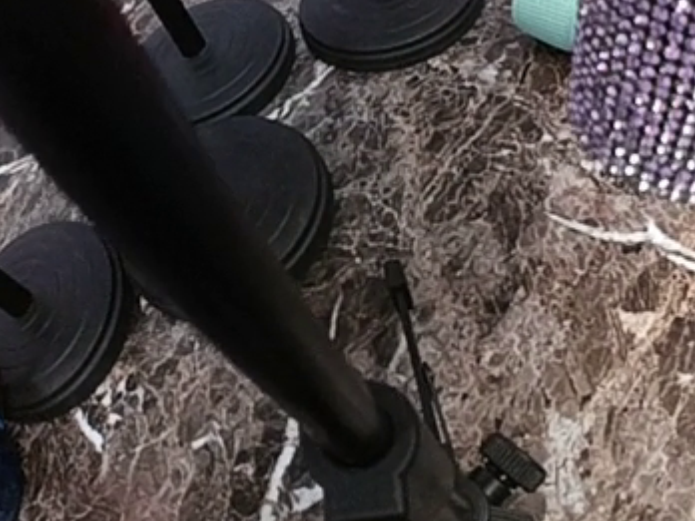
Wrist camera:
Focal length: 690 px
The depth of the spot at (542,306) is 27 centimeters.
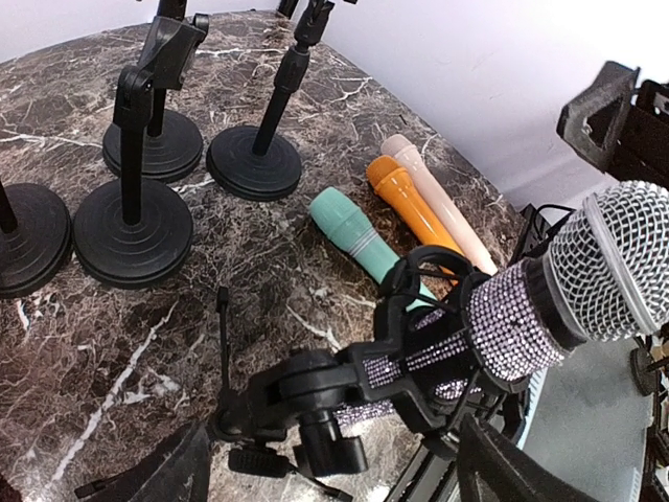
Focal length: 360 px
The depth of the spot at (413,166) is 46 centimeters.
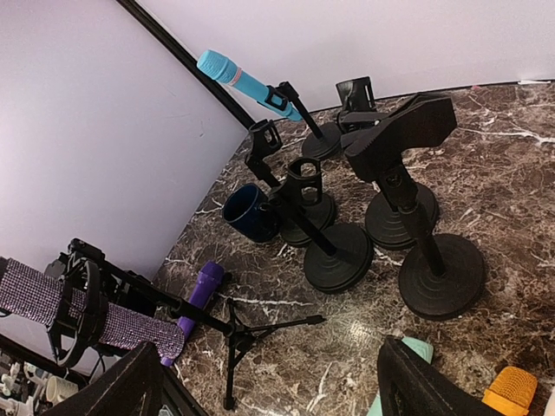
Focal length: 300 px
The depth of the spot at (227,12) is 62 centimeters.
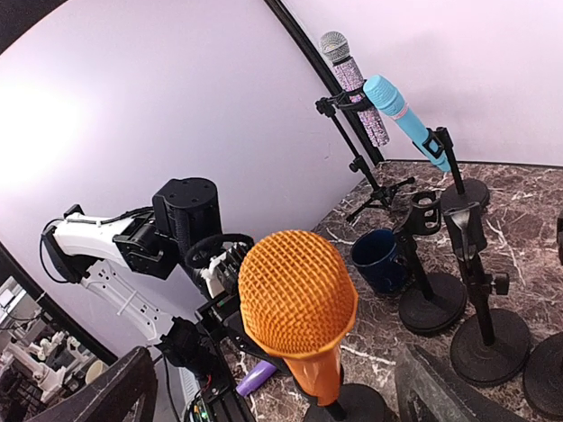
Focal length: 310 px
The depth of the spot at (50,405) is 89 centimeters.
